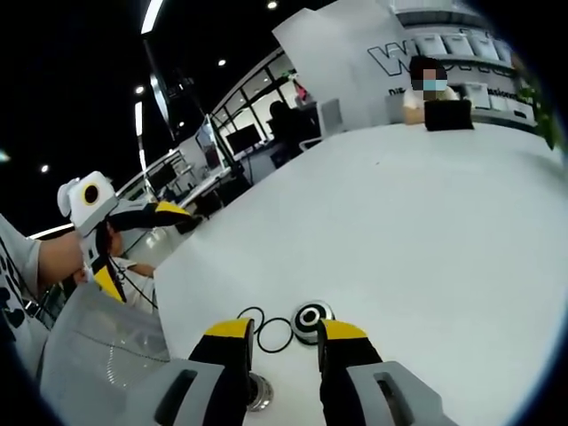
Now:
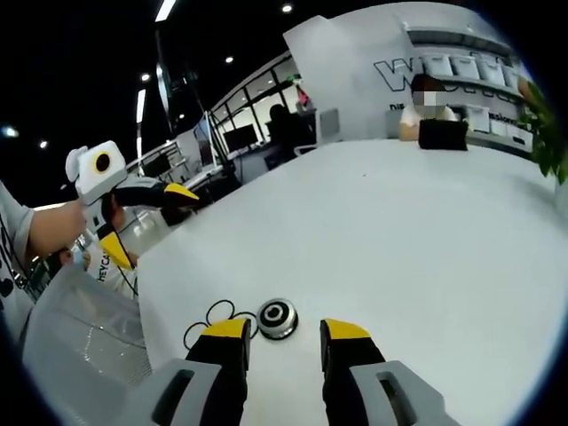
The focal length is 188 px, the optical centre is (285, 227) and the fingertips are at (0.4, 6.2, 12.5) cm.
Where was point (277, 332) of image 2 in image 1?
[313, 337]
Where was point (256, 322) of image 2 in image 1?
[291, 327]
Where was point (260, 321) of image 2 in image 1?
[295, 326]
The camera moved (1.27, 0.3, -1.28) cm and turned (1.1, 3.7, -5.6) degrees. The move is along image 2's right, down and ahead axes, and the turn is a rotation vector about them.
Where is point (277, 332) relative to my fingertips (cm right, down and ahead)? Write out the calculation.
In image 1: (313, 337)
Lens distortion: too large to triangulate
Estimated depth ≈ 16.1 cm
Right of the camera ≈ -0.8 cm
Down from the camera ≈ 10.1 cm
From the fingertips = (right, down, depth) − fingertips = (-0.8, 10.1, 16.1) − (0.4, 6.2, 12.5) = (-1.2, 3.9, 3.6) cm
Would the fingertips close on that exact spot? no
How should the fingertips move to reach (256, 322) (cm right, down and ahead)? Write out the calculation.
In image 1: (291, 327)
Lens distortion: too large to triangulate
Estimated depth ≈ 17.5 cm
Right of the camera ≈ -2.9 cm
Down from the camera ≈ 9.8 cm
From the fingertips = (right, down, depth) − fingertips = (-2.9, 9.8, 17.5) − (0.4, 6.2, 12.5) = (-3.3, 3.6, 5.0) cm
Would the fingertips close on that exact spot? no
